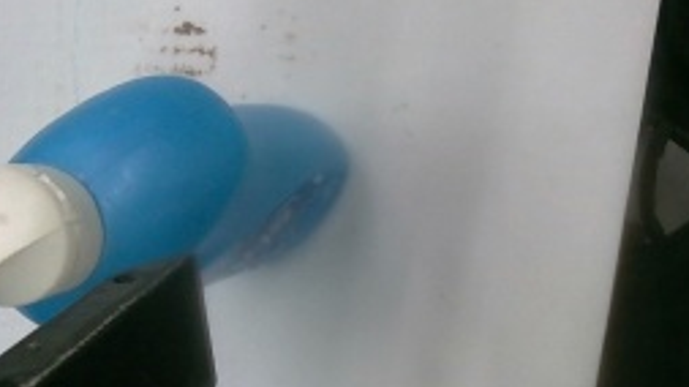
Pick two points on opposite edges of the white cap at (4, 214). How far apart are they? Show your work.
True span ≈ 3.1 cm
Edge pixels: (4, 167), (4, 303)
Apparent span = 303 − 167 = 136 px
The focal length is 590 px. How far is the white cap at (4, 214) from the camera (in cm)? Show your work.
Depth = focal length × true span / apparent span = 590 × 3.1 / 136 = 13.4 cm
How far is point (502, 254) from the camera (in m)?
0.317
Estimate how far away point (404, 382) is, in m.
0.330
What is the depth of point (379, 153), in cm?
31.3
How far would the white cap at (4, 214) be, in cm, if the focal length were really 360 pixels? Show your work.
Depth = focal length × true span / apparent span = 360 × 3.1 / 136 = 8.2 cm
